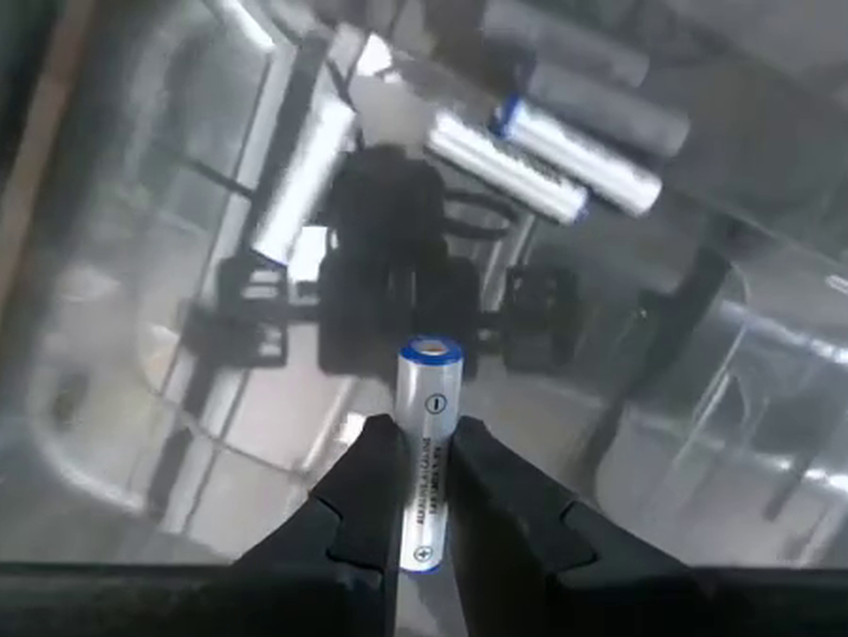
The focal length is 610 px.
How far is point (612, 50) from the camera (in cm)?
14.3
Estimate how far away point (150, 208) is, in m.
0.15
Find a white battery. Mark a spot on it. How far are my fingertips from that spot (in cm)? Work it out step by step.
Where the fingertips would meet: at (425, 453), depth ≈ 11.0 cm
White battery: at (431, 356), depth ≈ 9.6 cm
Forward = object depth - fingertip depth = 9.6 - 11.0 = -1.4 cm
Right of the fingertips ≈ 0.0 cm
Down from the fingertips ≈ -1.7 cm
Straight-line distance = √(forward² + right² + down²) = √((-1.4)² + 0.0² + (-1.7)²) = 2.2 cm
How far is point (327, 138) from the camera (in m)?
0.14
